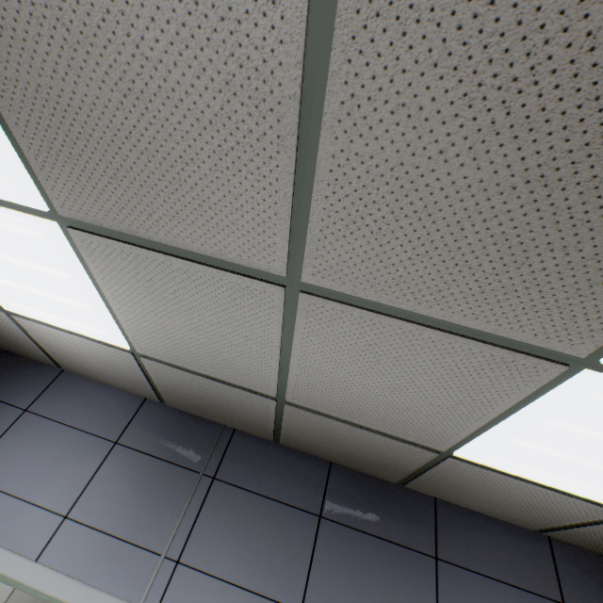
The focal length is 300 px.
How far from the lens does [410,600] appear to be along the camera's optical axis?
74.3 inches

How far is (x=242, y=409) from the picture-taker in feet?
6.97

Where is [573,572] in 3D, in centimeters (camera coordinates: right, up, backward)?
(186, -185, -206)

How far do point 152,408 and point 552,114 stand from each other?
288cm

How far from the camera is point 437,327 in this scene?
1.07 metres

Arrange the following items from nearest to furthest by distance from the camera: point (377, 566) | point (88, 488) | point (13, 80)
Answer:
point (13, 80) < point (377, 566) < point (88, 488)

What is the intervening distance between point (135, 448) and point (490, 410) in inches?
94.7

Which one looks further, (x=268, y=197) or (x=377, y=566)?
(x=377, y=566)

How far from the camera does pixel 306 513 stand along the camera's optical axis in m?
2.14

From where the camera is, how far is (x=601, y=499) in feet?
5.21

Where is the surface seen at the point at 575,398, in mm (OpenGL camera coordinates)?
(1003, -354, -1104)

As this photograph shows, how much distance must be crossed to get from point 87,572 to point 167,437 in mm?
827

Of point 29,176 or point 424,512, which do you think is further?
point 424,512

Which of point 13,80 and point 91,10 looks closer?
point 91,10

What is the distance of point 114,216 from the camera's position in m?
1.11

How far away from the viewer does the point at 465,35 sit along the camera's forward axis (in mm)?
535

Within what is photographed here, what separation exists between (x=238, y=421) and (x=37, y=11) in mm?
2289

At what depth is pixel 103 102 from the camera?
0.81 m

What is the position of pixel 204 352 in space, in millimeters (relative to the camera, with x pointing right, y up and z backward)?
(-537, -286, -1678)

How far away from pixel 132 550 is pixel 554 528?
2.83 m

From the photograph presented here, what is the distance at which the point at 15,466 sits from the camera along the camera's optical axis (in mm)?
2154

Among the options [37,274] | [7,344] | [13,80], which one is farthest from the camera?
[7,344]

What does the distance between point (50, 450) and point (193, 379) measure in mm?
1323
